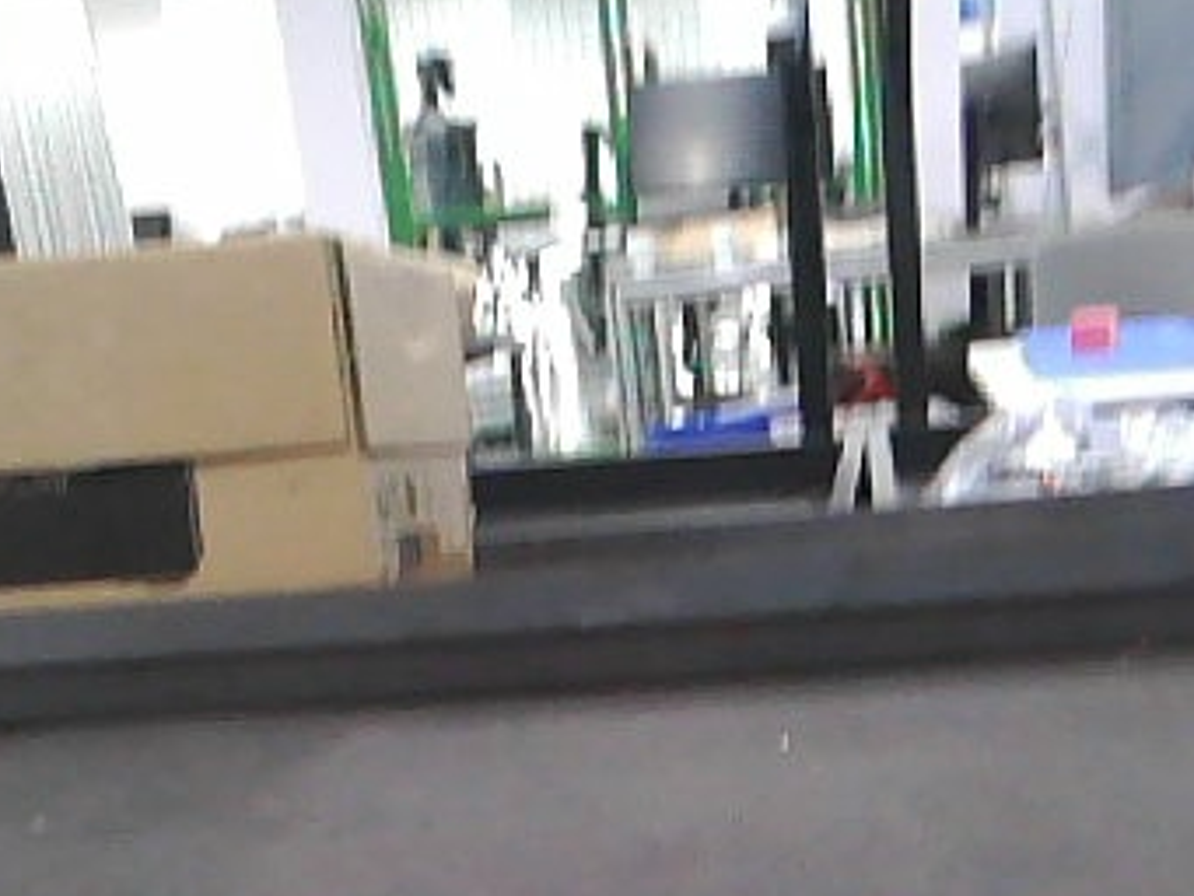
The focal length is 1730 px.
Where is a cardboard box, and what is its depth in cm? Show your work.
Location: (166, 421)
Opposite edges: (39, 265), (66, 603)
Size in the image = √((66 - 39)² + (603 - 265)²) = 339 px
True size ≈ 20.8 cm
Depth = focal length × true size / size in the image = 1730 × 20.8 / 339 = 106.1 cm
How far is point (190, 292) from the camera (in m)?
1.039
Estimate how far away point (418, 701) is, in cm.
106.3
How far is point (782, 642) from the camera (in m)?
1.023
